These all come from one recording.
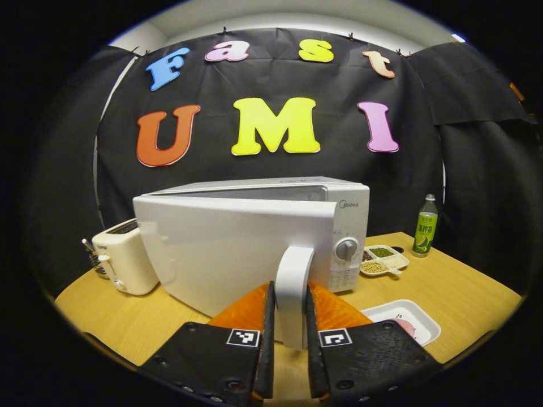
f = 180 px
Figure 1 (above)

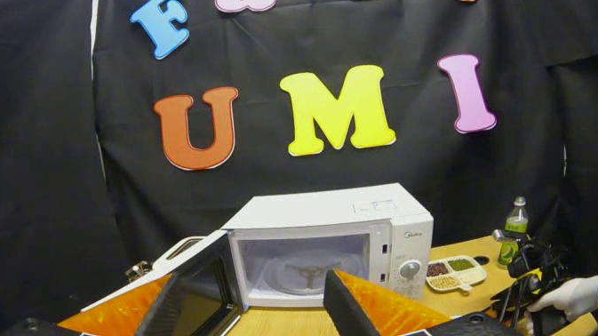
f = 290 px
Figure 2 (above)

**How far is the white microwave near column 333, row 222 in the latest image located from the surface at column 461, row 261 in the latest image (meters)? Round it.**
about 0.42 meters

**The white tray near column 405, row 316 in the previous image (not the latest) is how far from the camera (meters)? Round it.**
about 0.18 meters

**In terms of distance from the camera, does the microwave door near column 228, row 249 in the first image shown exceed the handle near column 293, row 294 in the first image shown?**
yes

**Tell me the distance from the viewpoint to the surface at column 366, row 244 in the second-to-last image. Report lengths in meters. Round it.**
about 0.50 meters

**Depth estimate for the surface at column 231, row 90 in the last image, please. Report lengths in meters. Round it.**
about 0.84 meters

